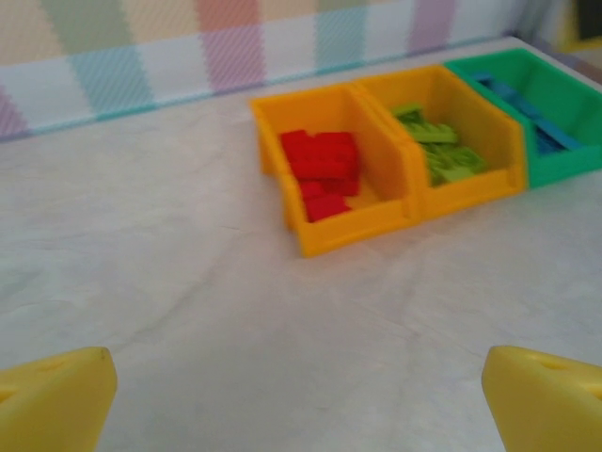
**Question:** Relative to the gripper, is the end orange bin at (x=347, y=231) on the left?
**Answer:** no

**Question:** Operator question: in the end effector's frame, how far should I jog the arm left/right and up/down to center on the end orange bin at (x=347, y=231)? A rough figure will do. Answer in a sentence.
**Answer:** To center the end orange bin at (x=347, y=231) on the tool axis, the gripper moves 2 inches to the right and 3 inches down.

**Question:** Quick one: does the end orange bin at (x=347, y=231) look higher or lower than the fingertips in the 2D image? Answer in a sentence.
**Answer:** The end orange bin at (x=347, y=231) is higher in the 2D image.

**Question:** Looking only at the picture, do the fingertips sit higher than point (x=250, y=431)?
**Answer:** Yes.

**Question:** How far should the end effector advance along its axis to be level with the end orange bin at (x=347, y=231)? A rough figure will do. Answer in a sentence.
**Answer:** Counting only the direction the gripper points, the end orange bin at (x=347, y=231) is ahead of the jaw tips by 9 inches.

